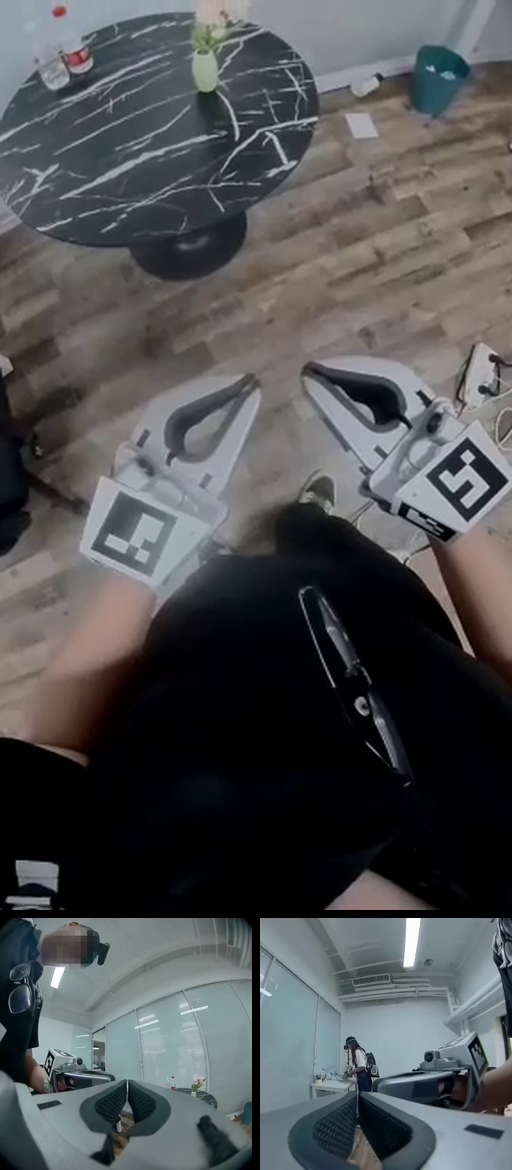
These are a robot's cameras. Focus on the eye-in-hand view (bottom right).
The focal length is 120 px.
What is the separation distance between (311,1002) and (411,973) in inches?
97.89

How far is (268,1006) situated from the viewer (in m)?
0.88

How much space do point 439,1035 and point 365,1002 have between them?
219.0cm

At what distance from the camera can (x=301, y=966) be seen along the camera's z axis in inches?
53.52

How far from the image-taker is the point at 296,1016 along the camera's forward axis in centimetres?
135.2

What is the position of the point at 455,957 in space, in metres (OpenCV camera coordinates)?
(1.797, -1.987, 2.380)

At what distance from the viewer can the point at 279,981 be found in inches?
39.03

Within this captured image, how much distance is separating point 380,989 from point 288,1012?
2.18m

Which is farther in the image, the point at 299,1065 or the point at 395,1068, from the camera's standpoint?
the point at 395,1068

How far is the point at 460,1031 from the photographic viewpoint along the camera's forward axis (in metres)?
2.99

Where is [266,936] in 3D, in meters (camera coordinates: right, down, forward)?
(-1.332, -1.290, 0.611)

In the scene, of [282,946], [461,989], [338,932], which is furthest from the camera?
[461,989]

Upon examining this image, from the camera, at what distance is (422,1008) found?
3209 mm

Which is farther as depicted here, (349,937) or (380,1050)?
(380,1050)

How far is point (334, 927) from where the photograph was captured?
1455 mm

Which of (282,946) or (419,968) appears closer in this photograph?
(282,946)

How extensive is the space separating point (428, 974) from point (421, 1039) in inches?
64.79

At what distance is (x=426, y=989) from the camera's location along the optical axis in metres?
2.79

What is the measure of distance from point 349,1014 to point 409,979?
1.84m

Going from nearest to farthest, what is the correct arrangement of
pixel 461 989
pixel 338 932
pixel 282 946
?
pixel 282 946, pixel 338 932, pixel 461 989

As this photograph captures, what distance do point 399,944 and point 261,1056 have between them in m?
3.06

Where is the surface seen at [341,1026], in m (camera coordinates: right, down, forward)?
(-1.196, -0.480, 3.031)

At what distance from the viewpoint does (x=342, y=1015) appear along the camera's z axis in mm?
3101
